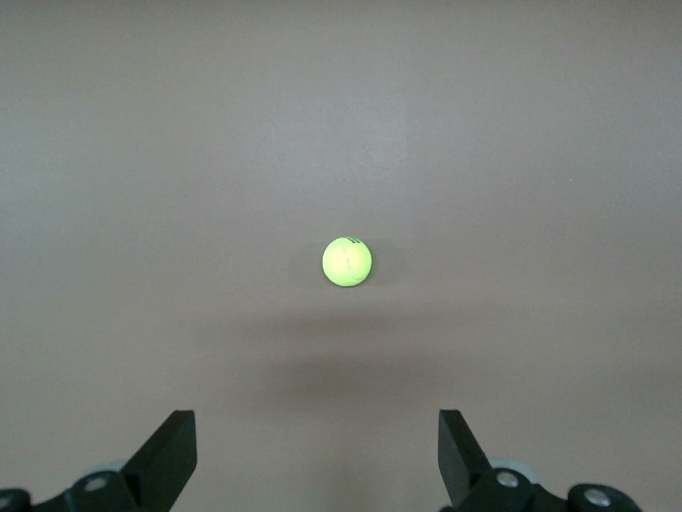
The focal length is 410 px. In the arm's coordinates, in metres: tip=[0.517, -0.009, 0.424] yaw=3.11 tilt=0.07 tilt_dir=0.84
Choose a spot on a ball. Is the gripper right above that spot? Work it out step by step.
Ball: at (346, 261)
Spot straight below the gripper: (349, 267)
Error right in the image ≈ -0.003 m
Error up in the image ≈ 0.008 m
Image right, in the arm's axes = (cos(yaw), sin(yaw)) = (cos(3.11), sin(3.11)) = (-1.000, 0.032)
Image up, in the arm's axes = (-sin(yaw), cos(yaw)) = (-0.032, -1.000)
Move = error right × image right + error up × image up = -0.003 × (-1.000, 0.032) + 0.008 × (-0.032, -1.000) = (0.003, -0.008) m
Target = tip + move = (0.517, -0.009) + (0.003, -0.008) = (0.520, -0.017) m
Length of the move = √(0.003² + (-0.008)²) = 0.009 m
Lined up (within 0.02 m)? 0.009 < 0.02, so yes
